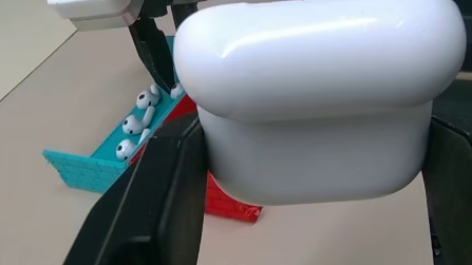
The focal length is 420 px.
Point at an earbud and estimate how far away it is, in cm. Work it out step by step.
Location: (132, 126)
Edges: (122, 129), (152, 116)
Size in pixels = √((152 − 122)² + (129 − 116)²) = 33 px
Real size ≈ 2.3 cm
Depth = focal length × real size ÷ size in pixels = 420 × 2.3 ÷ 33 = 29.3 cm
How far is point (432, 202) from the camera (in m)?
0.090
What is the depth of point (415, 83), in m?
0.070
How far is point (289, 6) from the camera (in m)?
0.074
